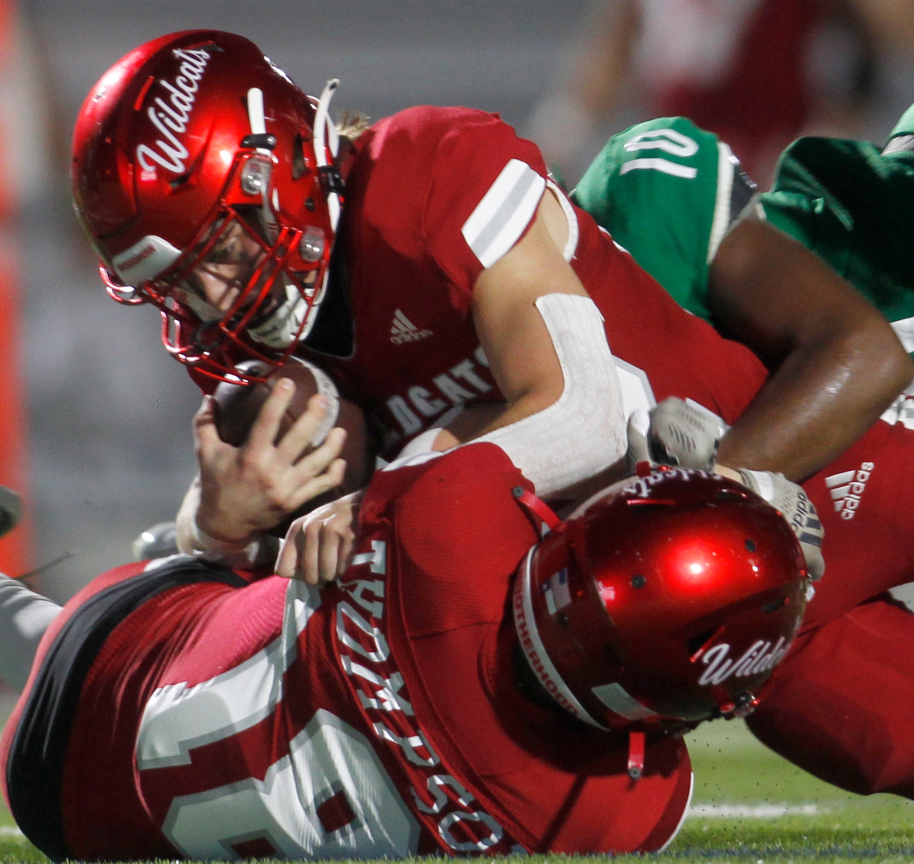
Not the length, the width: how wide is the red football helmet at (209,195)? No need to be exact. Write numbers in words. Answer: Twenty-four centimetres
please estimate depth for the red football jersey at (438,264)
No need to be exact. Write numbers in words. Answer: One hundred seventy-one centimetres
8 centimetres of clearance, enough for the white undershirt sleeve at (577,409)? Answer: No
Depth of the brown football at (306,385) from the viewer? No need to be exact. Write numbers in words. Answer: One hundred eighty-one centimetres
The white undershirt sleeve at (577,409) — depth? No need to be exact. Write numbers in words. Answer: One hundred sixty centimetres
Can you tell how far the white glove at (791,513) is from the camera? No need to be exact. Write numbers in words. Answer: One hundred fifty-nine centimetres
